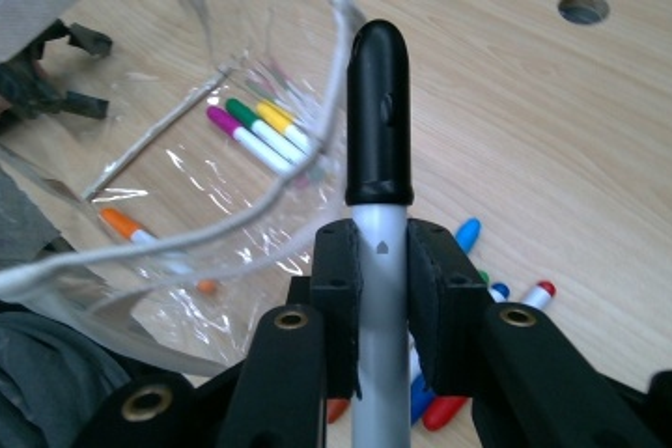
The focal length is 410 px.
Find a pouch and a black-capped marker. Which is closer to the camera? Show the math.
Pouch: pixel (182, 187), depth ≈ 37.8 cm
Black-capped marker: pixel (379, 120), depth ≈ 11.4 cm
Compare the depths: 11.4 < 37.8
Closer to the camera: black-capped marker
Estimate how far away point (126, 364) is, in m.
0.37
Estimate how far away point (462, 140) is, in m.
0.37
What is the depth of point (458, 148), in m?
0.36
